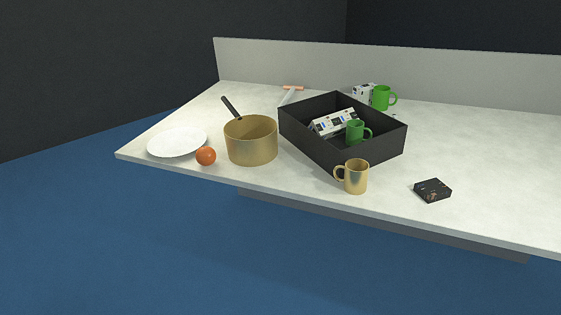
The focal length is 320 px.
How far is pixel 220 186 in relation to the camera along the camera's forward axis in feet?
8.396

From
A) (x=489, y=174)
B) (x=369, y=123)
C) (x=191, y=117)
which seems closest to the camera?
(x=489, y=174)

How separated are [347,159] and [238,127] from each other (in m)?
0.467

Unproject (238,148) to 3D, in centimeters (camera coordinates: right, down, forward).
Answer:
(-14.9, -3.2, 114.6)

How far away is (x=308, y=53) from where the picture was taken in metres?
1.655

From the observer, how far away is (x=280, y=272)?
6.132 feet

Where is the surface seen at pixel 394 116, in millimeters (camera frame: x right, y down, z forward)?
(503, -181, 1436)

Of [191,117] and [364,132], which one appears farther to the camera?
[191,117]

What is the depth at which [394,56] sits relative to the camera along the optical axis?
150.6 centimetres

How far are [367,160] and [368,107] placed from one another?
0.268 m

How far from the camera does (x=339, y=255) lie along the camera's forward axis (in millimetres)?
1946

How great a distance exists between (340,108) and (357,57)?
31.8 centimetres

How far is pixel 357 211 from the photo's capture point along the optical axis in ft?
3.249

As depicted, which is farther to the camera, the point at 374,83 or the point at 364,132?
the point at 374,83

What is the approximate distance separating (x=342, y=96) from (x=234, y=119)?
0.482 m

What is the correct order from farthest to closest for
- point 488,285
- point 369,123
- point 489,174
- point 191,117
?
point 488,285 > point 191,117 > point 369,123 > point 489,174

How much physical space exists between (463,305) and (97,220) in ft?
7.705

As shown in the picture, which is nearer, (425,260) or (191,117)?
(191,117)

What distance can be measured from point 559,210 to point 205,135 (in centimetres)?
121.6

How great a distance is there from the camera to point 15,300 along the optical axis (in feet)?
5.927

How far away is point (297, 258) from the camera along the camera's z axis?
6.387ft

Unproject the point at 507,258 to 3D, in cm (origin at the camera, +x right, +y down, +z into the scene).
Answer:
(129.9, 57.9, 185.8)

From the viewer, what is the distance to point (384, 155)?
3.771ft
